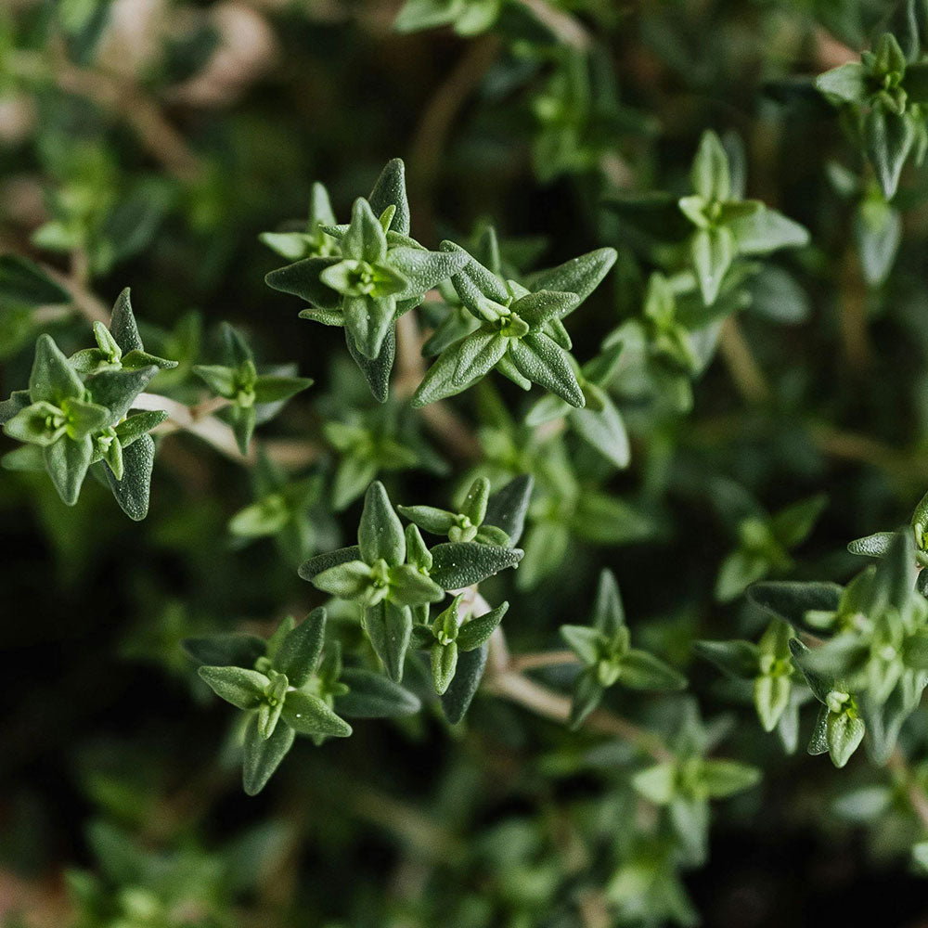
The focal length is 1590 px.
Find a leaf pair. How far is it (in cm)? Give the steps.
Location: (277, 698)
Edge pixels: (251, 794), (316, 609)
Size in the image = sqrt((316 - 251)^2 + (794 - 609)^2) = 196 px
Physical size: about 1.2 cm
Depth = focal length * physical size / size in the image = 1590 * 1.2 / 196 = 9.7 cm
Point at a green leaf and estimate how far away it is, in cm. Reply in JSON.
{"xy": [794, 599], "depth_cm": 9.8}
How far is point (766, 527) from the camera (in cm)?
12.1
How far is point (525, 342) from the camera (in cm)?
9.7
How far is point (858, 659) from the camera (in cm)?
9.0
